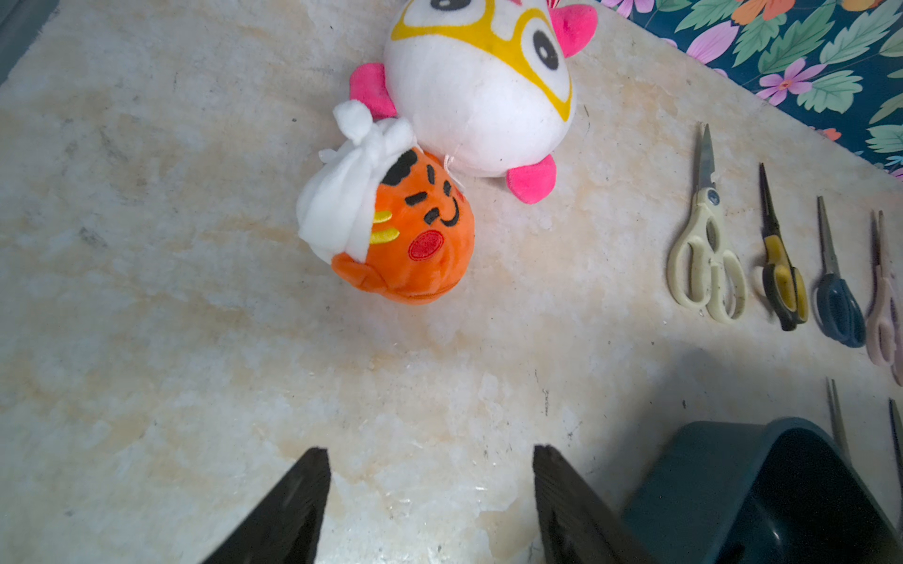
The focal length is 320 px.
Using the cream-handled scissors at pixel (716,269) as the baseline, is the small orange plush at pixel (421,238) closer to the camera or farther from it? Closer.
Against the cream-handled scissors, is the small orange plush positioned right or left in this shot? Left.
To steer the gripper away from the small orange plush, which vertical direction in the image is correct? Down.
